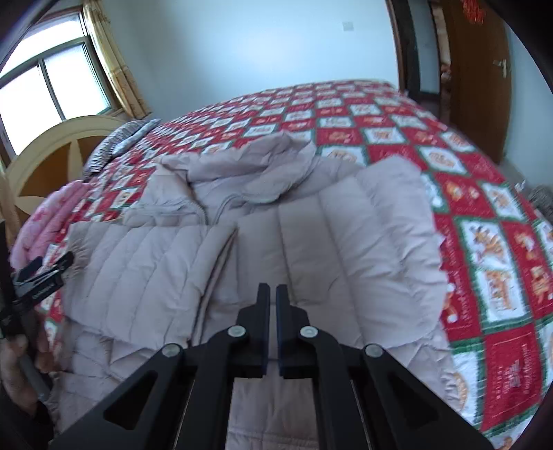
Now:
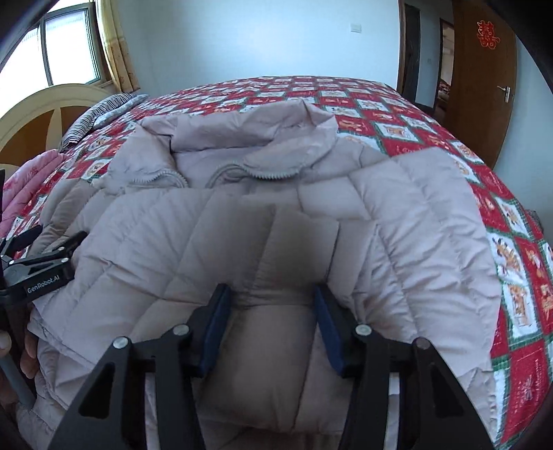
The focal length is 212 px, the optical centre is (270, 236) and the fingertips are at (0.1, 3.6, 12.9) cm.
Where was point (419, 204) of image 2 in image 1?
[365, 212]
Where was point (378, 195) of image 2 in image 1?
[334, 209]
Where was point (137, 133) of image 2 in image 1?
[158, 171]
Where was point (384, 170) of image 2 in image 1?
[342, 187]
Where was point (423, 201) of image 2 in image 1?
[370, 209]
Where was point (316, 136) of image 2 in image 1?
[295, 163]
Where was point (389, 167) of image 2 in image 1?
[347, 183]
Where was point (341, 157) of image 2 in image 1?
[320, 175]
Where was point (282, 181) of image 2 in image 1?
[272, 203]
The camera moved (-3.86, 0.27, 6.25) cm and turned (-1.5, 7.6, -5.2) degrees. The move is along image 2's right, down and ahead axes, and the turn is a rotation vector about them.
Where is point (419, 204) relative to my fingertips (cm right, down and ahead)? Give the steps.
Match in image 1: (365, 212)
Lens distortion: too large to triangulate
Depth ≈ 11.6 cm
Right of the camera ≈ 10.1 cm
Down from the camera ≈ -2.2 cm
From the fingertips = (right, down, depth) - fingertips = (10.1, -2.2, 11.6) - (0.1, 3.6, 12.9) = (10.0, -5.8, -1.3) cm
Is that point where the fingertips would close? no
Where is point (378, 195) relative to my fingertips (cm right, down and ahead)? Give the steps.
Match in image 1: (334, 209)
Lens distortion: too large to triangulate
Depth ≈ 13.2 cm
Right of the camera ≈ 7.6 cm
Down from the camera ≈ -2.9 cm
From the fingertips = (right, down, depth) - fingertips = (7.6, -2.9, 13.2) - (0.1, 3.6, 12.9) = (7.5, -6.5, 0.3) cm
Is that point where the fingertips would close? no
